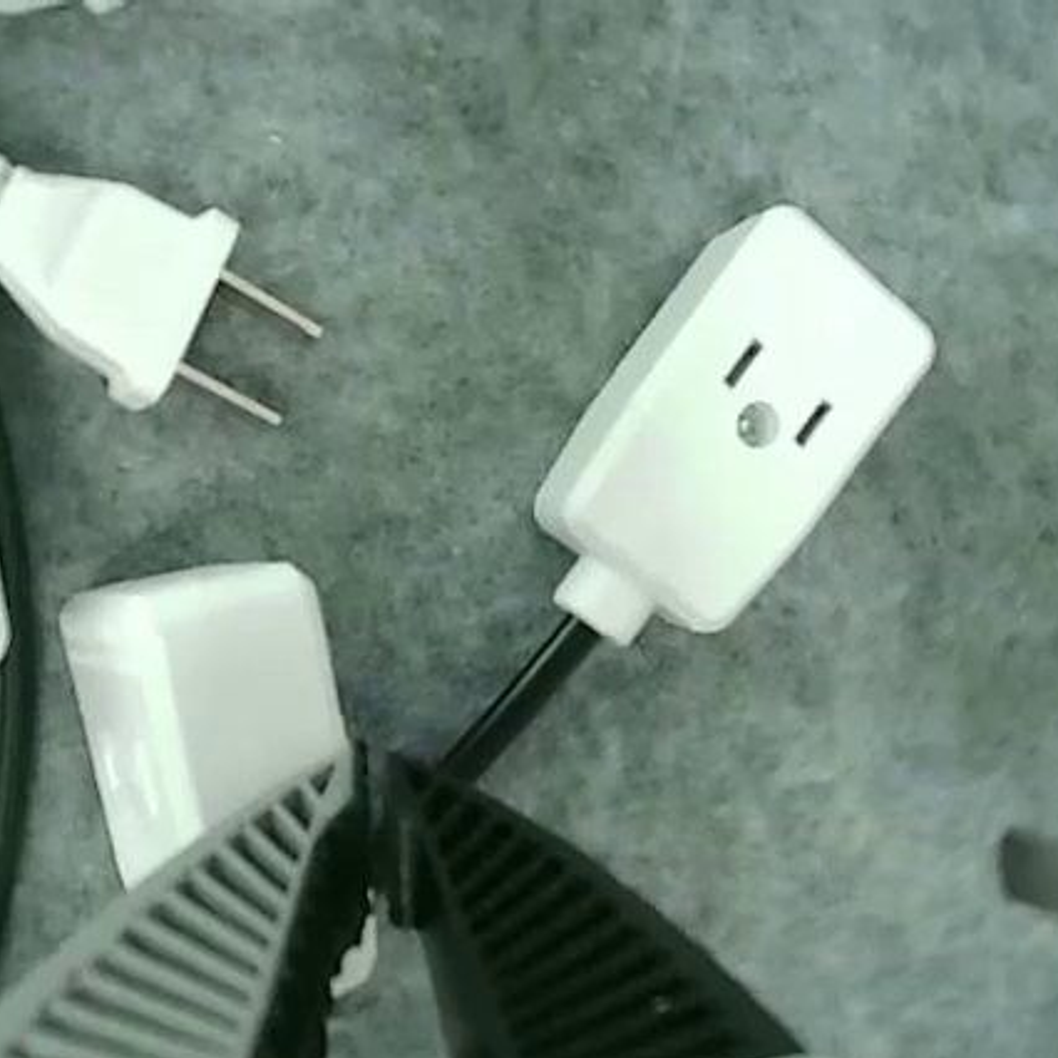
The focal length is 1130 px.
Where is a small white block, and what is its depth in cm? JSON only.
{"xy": [197, 711], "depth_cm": 11.2}
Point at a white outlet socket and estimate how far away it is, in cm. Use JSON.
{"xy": [743, 418], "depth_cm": 12.0}
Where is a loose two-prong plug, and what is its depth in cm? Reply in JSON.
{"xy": [78, 244], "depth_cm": 10.7}
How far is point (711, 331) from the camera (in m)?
0.115
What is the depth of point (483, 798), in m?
0.108
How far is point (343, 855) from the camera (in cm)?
10.8
